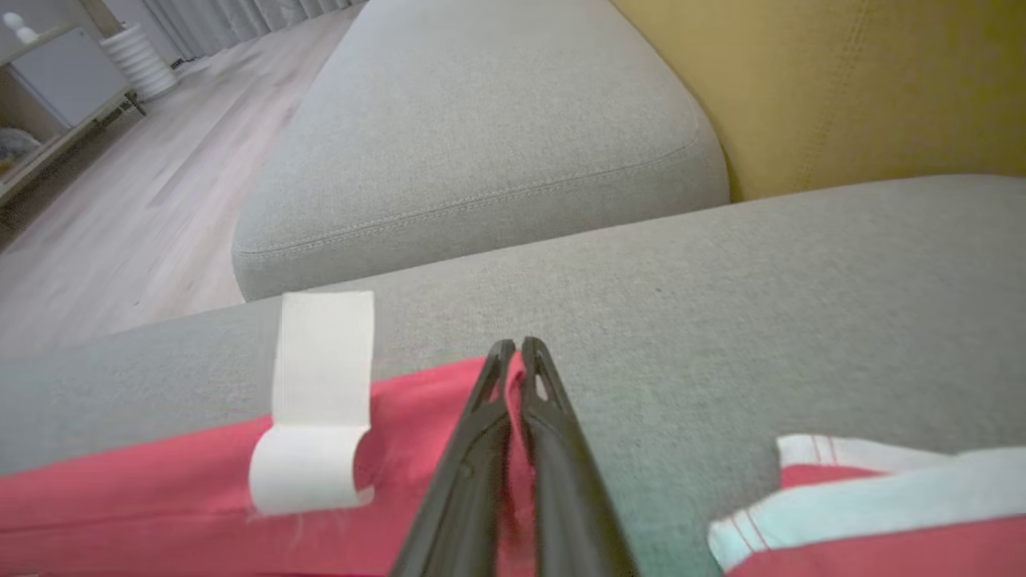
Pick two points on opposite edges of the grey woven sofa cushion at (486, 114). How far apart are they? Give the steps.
Real span ≈ 48.8 cm
Opposite edges: (271, 158), (674, 76)
Span in pixels = √((674 - 271)² + (158 - 76)²) = 411 px
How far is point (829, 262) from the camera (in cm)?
21.3
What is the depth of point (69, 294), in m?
1.128
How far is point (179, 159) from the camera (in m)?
1.579
